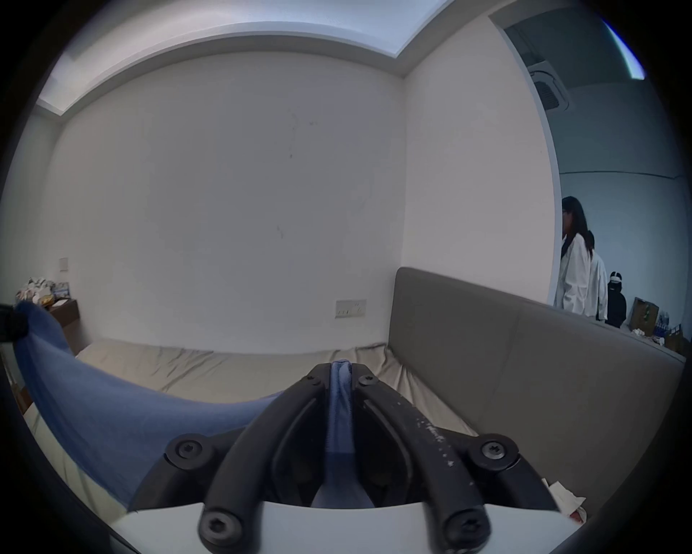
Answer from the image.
**Question:** What's the camera depth reading for the surface at (x=337, y=204)?
A) 40 inches
B) 87 inches
**Answer:** A) 40 inches

**Question:** Less than 10 inches between the lens and the surface at (x=486, y=273)?
A) No
B) Yes
**Answer:** A) No

**Question:** Say the depth of the surface at (x=353, y=292).
A) 23 inches
B) 161 inches
C) 44 inches
D) 84 inches
**Answer:** C) 44 inches

**Question:** Estimate how far from the lens the surface at (x=346, y=271) is.
A) 43 inches
B) 186 inches
C) 89 inches
D) 21 inches
**Answer:** A) 43 inches

**Question:** what depth is the surface at (x=396, y=260) at
A) 17 inches
B) 46 inches
C) 28 inches
**Answer:** B) 46 inches

**Question:** Between the surface at (x=396, y=260) and the surface at (x=323, y=306), how far is it?
A) 20 inches
B) 10 inches
**Answer:** A) 20 inches

**Question:** how far past the surface at (x=430, y=368) is the surface at (x=323, y=306), depth-wise
A) 6 inches
B) 21 inches
C) 11 inches
D) 39 inches
**Answer:** C) 11 inches

